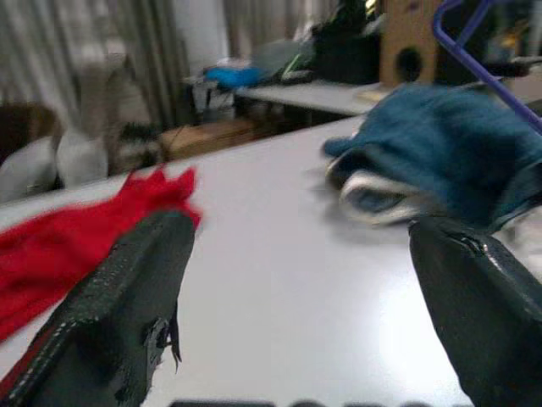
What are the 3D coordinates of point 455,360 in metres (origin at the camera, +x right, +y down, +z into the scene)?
(0.043, 0.036, 0.080)

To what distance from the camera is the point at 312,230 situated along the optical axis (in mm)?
405

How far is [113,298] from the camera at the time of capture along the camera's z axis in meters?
0.060

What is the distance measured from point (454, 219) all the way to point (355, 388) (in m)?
0.219

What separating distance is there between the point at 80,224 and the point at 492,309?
1.366ft

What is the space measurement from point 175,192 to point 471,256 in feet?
1.503

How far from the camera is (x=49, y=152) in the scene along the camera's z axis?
1.110 metres

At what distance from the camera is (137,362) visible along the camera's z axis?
68 millimetres

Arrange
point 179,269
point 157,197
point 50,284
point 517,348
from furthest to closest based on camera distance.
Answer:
point 157,197 > point 50,284 > point 179,269 > point 517,348

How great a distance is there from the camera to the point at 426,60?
0.974m

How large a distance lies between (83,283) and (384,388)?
8.80 inches

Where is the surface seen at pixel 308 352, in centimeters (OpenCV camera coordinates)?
(2.6, 10.9, 25.8)

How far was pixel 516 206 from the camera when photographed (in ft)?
1.075

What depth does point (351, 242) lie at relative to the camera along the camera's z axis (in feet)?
1.234

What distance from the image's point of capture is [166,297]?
0.266ft

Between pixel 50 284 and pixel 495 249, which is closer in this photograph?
pixel 495 249

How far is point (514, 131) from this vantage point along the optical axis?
1.035 feet

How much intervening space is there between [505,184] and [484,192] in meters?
0.026

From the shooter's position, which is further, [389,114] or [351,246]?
[389,114]

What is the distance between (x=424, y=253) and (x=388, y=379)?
0.180 metres

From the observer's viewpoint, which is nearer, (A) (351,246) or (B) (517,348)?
(B) (517,348)

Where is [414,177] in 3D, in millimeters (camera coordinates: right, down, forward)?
(162, -34, 390)

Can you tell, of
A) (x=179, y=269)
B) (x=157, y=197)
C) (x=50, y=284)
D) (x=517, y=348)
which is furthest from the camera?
(x=157, y=197)
